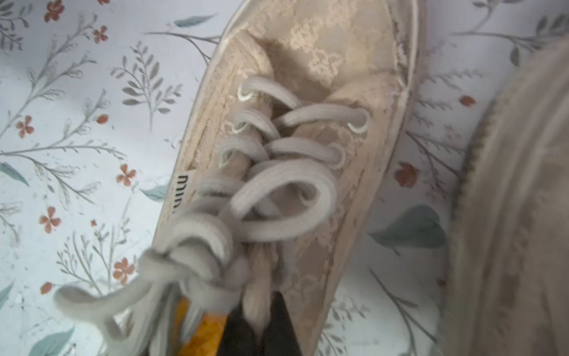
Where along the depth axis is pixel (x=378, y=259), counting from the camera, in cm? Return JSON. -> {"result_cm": 16.4}
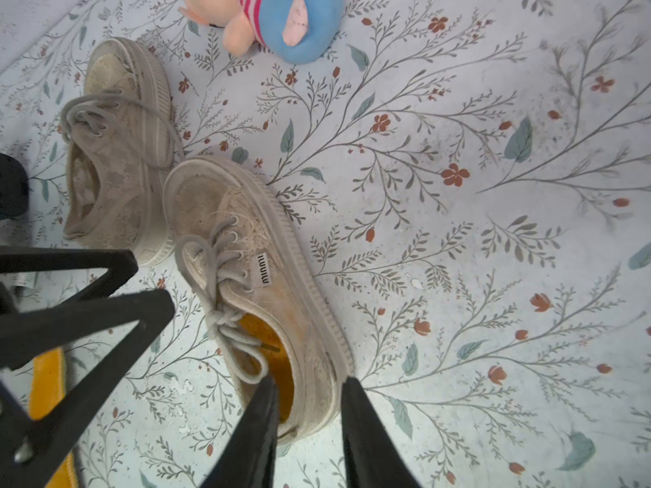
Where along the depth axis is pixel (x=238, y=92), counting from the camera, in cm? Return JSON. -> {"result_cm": 29.6}
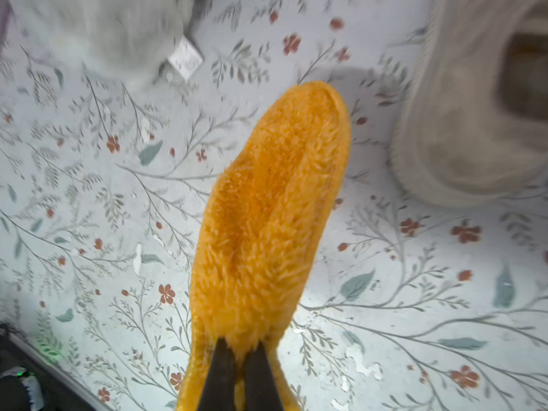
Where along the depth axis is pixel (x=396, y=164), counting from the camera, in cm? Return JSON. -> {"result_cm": 20.5}
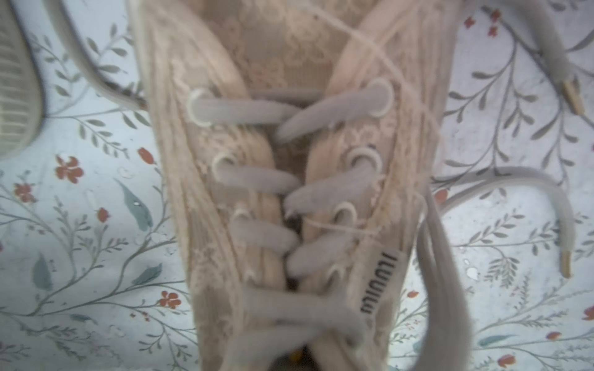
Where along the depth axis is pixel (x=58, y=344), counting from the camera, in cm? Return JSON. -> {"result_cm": 16.4}
